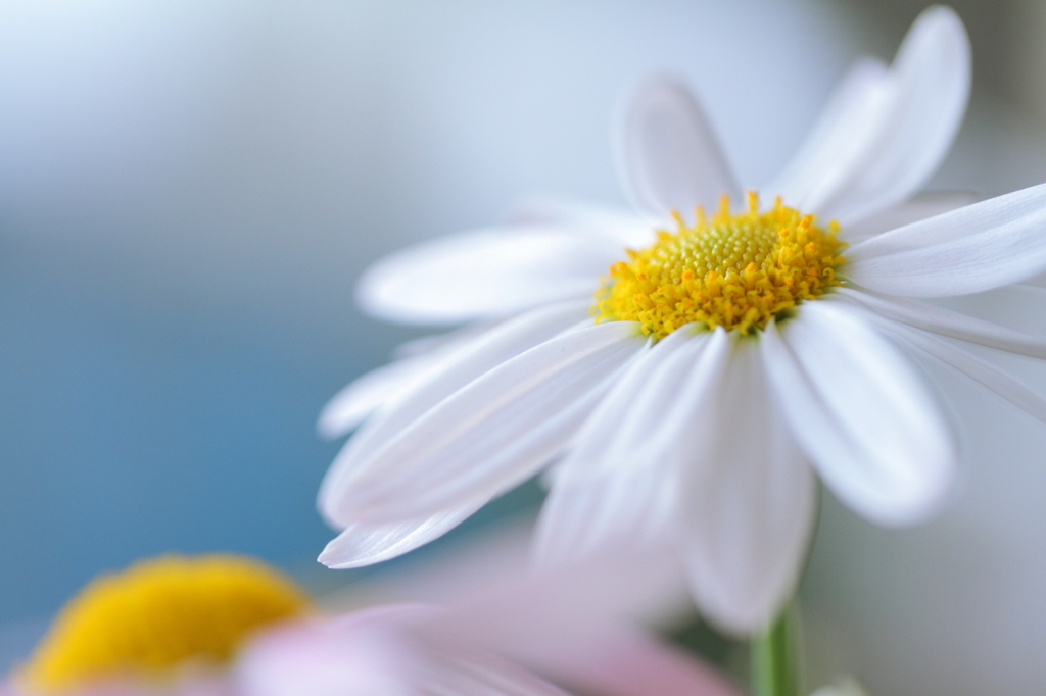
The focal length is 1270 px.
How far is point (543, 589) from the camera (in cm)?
4.6
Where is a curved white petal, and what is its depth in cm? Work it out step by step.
Location: (491, 427)
Edges: (351, 514), (640, 335)
Size in the image = √((640 − 351)² + (514 − 335)²) = 340 px
Physical size ≈ 1.6 cm
Depth = focal length × physical size ÷ size in the image = 1270 × 1.6 ÷ 340 = 6.0 cm
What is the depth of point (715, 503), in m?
0.05
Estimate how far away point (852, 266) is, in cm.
7.0
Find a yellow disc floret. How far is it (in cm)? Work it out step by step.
Location: (159, 619)
Edges: (24, 667), (289, 580)
Size in the image = √((289 − 24)² + (667 − 580)²) = 279 px
Physical size ≈ 1.5 cm
Depth = focal length × physical size ÷ size in the image = 1270 × 1.5 ÷ 279 = 6.8 cm
